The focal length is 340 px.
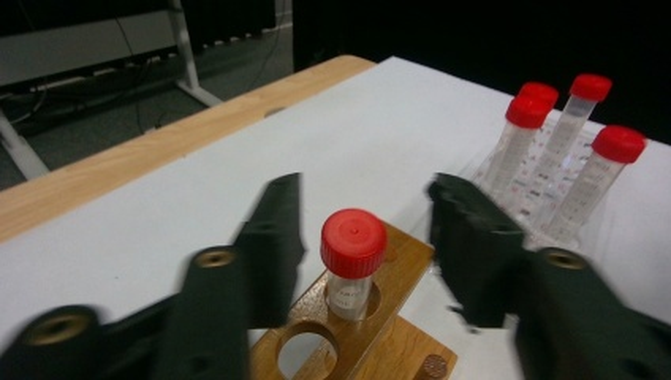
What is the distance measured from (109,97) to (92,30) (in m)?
0.408

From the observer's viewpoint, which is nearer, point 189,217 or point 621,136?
point 621,136

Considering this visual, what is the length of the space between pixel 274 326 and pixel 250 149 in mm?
296

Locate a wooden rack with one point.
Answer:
[396, 333]

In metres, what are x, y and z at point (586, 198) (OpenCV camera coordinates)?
(0.143, 0.005, 0.195)

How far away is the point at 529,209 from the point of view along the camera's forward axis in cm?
21.4

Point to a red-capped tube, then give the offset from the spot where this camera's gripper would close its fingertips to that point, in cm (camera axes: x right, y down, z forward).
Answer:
(353,252), offset (-0.4, 1.1, -1.2)

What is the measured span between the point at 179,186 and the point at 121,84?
183.4 centimetres

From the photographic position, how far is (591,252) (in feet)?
0.927

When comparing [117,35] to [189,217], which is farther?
[117,35]

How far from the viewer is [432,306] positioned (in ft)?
0.778

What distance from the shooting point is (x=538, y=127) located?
195mm

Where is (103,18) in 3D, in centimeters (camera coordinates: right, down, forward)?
(-99.2, -73.8, 145.8)

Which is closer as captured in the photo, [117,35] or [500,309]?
[500,309]

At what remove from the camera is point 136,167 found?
0.359 metres

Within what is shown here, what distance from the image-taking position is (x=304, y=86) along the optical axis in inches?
20.69

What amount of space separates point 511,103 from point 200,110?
1621mm

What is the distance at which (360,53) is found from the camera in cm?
134.3

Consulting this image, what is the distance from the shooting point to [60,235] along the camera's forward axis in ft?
0.860
